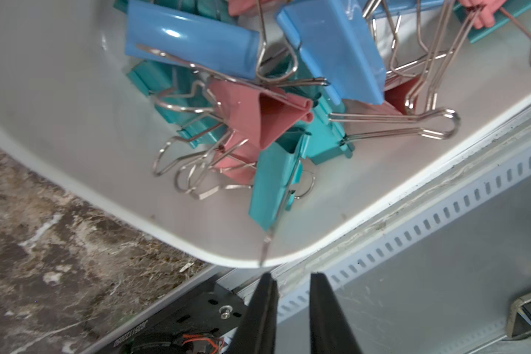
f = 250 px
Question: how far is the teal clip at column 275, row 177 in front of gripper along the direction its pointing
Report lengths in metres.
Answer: Still 0.05 m.

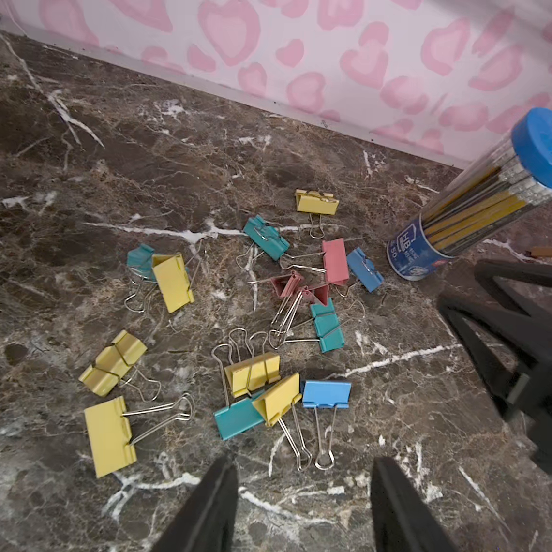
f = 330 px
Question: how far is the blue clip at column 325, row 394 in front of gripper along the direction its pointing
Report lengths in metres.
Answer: Still 0.19 m.

